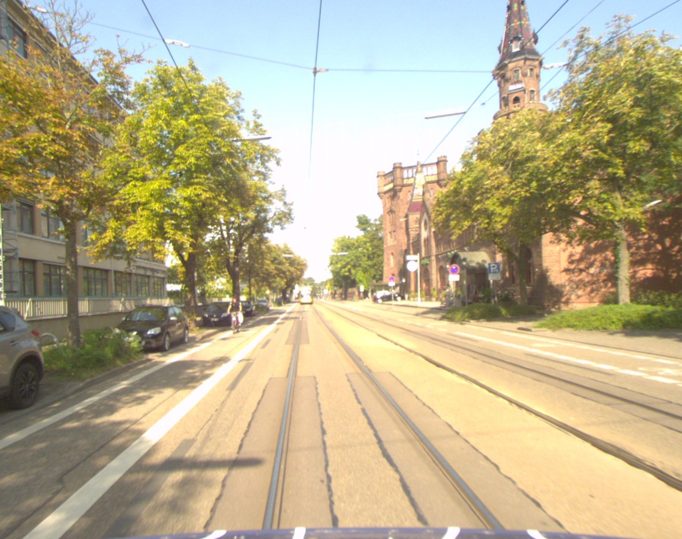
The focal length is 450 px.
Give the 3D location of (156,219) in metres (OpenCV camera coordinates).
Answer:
(-7.70, -2.05, 18.22)

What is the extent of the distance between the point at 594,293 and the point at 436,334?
15310mm

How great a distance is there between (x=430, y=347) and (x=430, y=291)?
40.8 meters

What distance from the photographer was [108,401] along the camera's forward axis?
295 inches

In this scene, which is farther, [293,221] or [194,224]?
[293,221]

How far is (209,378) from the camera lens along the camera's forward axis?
920cm

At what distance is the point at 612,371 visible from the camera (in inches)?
369

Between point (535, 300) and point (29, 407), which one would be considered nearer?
point (29, 407)

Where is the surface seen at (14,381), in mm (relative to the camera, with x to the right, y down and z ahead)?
(-4948, 1687, 6317)

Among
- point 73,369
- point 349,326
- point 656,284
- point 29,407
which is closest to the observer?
point 29,407

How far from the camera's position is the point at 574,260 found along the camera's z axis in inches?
1125

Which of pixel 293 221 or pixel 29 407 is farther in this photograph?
pixel 293 221

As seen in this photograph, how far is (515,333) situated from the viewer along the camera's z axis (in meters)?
18.1

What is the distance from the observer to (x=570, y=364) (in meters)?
10.3

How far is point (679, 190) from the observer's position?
74.8ft

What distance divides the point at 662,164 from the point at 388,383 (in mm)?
15134

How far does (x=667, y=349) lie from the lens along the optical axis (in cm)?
1251

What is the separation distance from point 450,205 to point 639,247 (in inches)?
432

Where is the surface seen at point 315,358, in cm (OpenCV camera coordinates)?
(-73, 237, 1182)

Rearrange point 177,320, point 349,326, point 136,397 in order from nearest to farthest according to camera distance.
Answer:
point 136,397 < point 177,320 < point 349,326

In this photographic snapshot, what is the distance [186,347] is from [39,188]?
8938 millimetres

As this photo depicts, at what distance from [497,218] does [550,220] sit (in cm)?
318

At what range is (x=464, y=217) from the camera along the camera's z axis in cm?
2819
